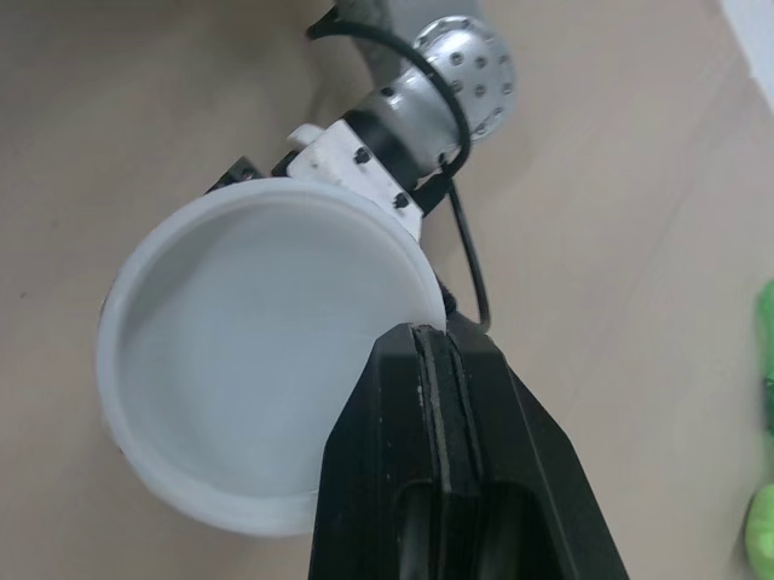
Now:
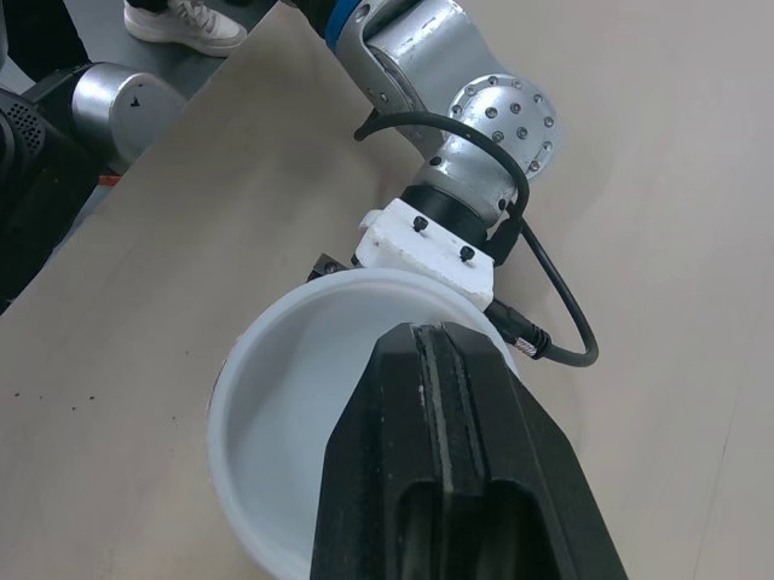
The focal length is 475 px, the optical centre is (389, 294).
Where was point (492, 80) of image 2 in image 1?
[467, 24]
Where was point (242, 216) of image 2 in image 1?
[151, 85]
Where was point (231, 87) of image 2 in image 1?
out of view
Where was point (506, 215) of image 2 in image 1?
[439, 170]
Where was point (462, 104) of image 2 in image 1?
[430, 38]
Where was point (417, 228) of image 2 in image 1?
[358, 161]
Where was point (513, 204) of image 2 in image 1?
[449, 162]
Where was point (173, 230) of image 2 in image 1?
[58, 74]
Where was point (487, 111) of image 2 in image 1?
[453, 56]
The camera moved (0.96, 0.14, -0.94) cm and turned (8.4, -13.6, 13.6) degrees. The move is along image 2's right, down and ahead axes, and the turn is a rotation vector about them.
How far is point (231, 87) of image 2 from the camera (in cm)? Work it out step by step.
In image 1: out of view, so can't triangulate
Depth by eye ≈ 28.7 cm
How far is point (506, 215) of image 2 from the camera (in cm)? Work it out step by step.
In image 1: (439, 170)
Lens distortion: small
Corrected for the turn = (439, 170) rotated by (-8.4, 13.6, -13.6) degrees = (530, 216)
Shift in x = 530 − 506 = 24 px
Pixels from centre = 530 − 389 = 141 px
Depth = (focal length × move right − pixels from centre × move ahead) / shift = (475 × 0.96 − 141 × (-0.94)) / 24 = (456 − (-132.54)) / 24 = 588.54 / 24 = 24.5 cm
